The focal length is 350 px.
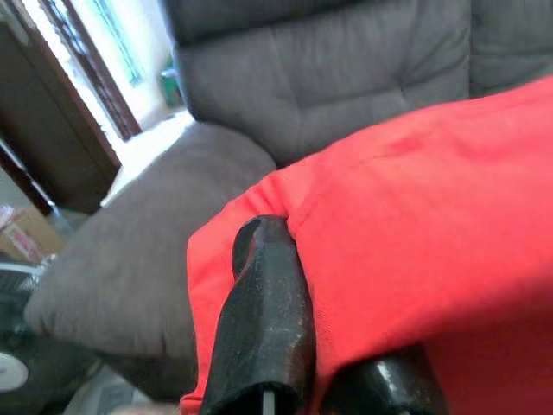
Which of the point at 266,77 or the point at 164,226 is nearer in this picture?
the point at 164,226

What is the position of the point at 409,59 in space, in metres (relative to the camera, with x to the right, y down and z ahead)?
(0.271, -0.306, 0.720)

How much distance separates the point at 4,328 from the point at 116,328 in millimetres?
398

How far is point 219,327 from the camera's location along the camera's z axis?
0.058 m

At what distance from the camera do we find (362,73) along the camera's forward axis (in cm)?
74.1

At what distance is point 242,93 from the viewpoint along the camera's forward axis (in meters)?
0.805

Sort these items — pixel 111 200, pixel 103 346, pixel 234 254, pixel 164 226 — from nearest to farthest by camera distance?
pixel 234 254 → pixel 103 346 → pixel 164 226 → pixel 111 200

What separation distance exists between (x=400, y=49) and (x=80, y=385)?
1000mm

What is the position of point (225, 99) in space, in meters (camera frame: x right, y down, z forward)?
(-0.124, -0.251, 0.818)

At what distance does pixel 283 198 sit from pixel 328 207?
0.040 m

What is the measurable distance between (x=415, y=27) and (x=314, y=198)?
0.776 meters

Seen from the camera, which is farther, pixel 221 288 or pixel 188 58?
pixel 188 58

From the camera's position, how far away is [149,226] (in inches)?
20.59

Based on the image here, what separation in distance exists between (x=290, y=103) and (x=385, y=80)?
209 mm

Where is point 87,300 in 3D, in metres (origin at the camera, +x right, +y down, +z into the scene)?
(-0.239, 0.117, 0.434)

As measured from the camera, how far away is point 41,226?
113.3cm

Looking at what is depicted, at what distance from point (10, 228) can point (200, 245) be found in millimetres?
1191

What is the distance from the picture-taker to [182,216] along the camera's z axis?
555 millimetres

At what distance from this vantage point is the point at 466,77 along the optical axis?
721mm

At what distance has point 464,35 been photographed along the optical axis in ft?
2.283

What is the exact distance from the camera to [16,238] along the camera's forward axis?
1.037 meters

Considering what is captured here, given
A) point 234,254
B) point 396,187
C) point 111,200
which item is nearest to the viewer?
point 396,187
